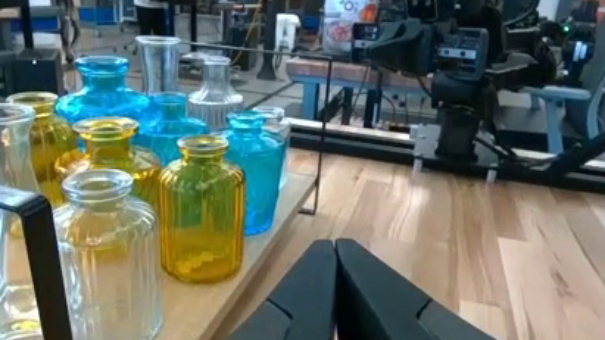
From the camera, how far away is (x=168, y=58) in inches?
20.29

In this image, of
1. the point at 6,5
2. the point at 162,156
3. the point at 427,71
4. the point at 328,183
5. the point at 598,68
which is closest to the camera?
the point at 162,156

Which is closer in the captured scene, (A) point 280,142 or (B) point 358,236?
(A) point 280,142

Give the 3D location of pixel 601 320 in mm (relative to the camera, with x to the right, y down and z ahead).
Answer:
(251, 126, 400)

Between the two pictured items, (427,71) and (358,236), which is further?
(427,71)

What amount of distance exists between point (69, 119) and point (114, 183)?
0.18 m

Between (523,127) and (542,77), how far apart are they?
135.1 cm

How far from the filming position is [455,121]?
2.326 ft

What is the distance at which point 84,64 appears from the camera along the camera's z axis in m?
0.41

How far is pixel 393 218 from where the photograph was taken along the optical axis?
1.839 ft

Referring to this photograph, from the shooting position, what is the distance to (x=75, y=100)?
0.41 meters

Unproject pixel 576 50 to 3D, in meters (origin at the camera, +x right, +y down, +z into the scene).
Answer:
(0.909, -0.396, 1.597)

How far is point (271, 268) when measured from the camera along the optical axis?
439 millimetres

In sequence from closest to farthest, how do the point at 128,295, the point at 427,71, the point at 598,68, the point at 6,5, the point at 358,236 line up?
the point at 128,295, the point at 358,236, the point at 427,71, the point at 598,68, the point at 6,5

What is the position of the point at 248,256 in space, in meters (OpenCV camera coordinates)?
(-0.043, 0.069, 0.377)

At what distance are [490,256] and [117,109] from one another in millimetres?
389

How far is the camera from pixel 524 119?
6.961 feet

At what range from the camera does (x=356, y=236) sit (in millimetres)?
514

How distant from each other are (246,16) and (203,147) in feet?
14.93

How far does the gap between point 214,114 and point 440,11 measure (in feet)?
0.99

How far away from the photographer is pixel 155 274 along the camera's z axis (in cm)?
27.3

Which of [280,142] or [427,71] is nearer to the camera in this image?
[280,142]

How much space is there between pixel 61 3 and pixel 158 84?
15.370 ft
